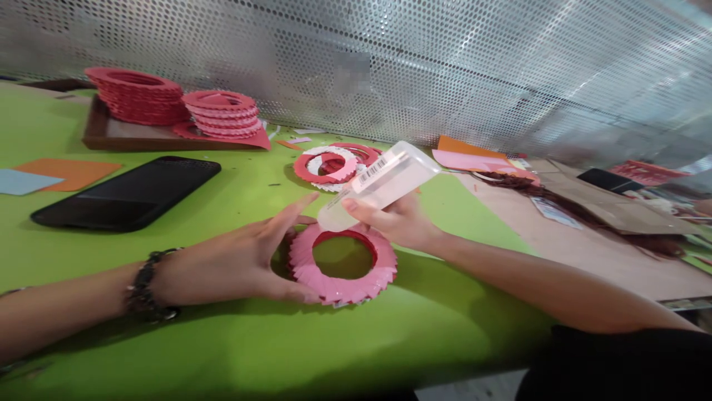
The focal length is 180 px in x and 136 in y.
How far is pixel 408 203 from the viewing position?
0.518ft

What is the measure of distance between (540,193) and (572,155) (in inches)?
43.96

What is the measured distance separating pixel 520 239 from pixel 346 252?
0.31 m

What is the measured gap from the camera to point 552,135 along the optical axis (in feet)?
3.37

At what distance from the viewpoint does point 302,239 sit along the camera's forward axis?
7.23 inches

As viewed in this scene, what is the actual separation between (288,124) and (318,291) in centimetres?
60.3

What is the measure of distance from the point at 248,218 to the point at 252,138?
261mm

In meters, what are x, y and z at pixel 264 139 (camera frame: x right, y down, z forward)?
(-0.189, -0.175, 0.387)

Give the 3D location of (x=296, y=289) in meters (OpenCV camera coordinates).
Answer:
(-0.041, 0.089, 0.132)

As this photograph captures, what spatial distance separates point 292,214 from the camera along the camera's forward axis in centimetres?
16.1

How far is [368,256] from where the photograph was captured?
0.655 ft

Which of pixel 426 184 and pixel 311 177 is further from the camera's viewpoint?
pixel 426 184

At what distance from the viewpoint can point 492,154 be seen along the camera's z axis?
0.67 metres

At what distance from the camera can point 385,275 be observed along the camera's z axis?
0.16 meters

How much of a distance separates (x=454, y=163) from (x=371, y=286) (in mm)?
568

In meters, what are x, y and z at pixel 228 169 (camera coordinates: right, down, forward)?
(-0.206, -0.068, 0.297)

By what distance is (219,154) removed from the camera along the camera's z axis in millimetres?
329

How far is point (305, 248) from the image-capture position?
17.2cm

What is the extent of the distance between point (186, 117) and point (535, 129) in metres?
1.54
